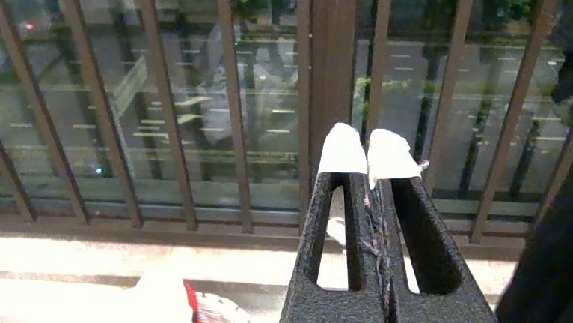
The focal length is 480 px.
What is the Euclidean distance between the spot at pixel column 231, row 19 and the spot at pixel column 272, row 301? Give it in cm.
Around 65.3 centimeters, point to point.
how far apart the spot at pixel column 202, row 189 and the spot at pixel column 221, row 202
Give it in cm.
approx 5.6 centimeters
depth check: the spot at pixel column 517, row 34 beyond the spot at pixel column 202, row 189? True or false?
False.
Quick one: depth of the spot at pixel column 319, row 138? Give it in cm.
It's about 96.8 centimeters away.
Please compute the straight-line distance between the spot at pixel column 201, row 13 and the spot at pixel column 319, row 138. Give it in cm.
Best guess: 32.2 centimeters.
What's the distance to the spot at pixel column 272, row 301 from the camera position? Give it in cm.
Roughly 114.4 centimeters from the viewpoint.
